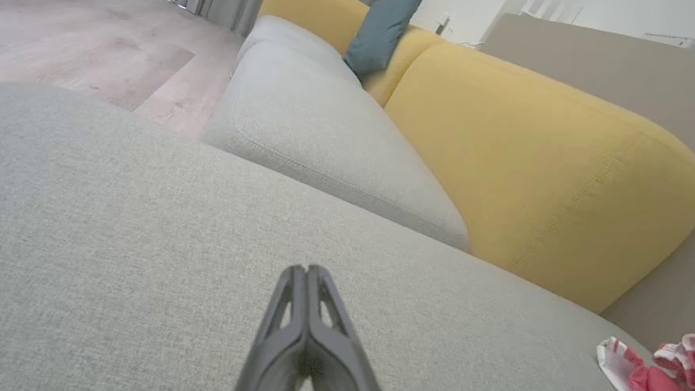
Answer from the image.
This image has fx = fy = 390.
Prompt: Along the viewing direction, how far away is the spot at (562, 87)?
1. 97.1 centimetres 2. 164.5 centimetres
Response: 1. 97.1 centimetres

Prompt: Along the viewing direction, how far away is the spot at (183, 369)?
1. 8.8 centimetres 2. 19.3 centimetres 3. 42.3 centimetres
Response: 2. 19.3 centimetres

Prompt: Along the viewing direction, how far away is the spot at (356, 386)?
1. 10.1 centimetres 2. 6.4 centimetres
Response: 2. 6.4 centimetres

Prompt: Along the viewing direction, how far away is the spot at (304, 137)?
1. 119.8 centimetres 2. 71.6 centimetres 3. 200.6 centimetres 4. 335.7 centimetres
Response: 2. 71.6 centimetres

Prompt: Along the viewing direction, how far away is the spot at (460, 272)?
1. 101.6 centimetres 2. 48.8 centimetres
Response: 2. 48.8 centimetres

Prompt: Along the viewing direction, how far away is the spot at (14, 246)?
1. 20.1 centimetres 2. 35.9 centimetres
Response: 1. 20.1 centimetres

